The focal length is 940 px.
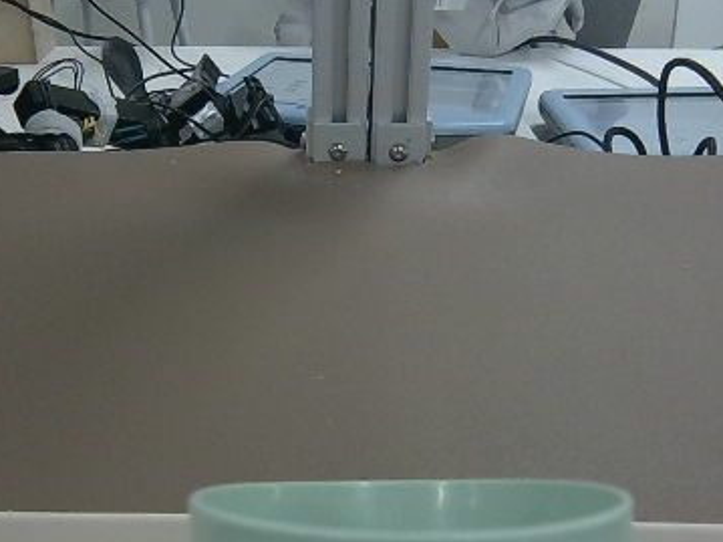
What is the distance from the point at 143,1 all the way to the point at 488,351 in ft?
5.945

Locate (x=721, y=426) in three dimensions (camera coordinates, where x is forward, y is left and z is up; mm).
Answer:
(309, -118, -51)

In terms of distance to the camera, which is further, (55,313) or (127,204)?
(127,204)

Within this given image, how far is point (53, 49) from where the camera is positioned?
1.139 meters

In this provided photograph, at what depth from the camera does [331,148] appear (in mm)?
506

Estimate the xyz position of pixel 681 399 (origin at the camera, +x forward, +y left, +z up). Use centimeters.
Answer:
(32.2, -10.9, -4.4)

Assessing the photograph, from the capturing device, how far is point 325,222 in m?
0.449

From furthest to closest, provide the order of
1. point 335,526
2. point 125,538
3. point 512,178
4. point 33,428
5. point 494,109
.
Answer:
point 494,109 → point 512,178 → point 33,428 → point 125,538 → point 335,526

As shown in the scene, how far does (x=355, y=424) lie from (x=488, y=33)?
0.893 meters

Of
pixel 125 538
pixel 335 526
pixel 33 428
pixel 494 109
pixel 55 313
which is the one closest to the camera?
pixel 335 526

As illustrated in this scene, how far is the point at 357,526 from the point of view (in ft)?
0.709

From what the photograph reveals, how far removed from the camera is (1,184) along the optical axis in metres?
0.483

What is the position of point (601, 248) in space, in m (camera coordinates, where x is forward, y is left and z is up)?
(0.428, -0.109, 0.010)

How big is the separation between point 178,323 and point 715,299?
218 millimetres

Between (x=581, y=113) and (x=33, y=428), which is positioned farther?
(x=581, y=113)

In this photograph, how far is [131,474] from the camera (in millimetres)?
280

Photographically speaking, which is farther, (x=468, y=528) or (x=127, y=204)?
(x=127, y=204)

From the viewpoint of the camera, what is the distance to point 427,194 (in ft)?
1.570

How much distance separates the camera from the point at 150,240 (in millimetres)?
427

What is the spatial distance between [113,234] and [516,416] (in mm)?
214

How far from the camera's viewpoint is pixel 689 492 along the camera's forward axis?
0.279 m

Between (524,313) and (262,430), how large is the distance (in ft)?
0.411

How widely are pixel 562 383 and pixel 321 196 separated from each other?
0.190 m
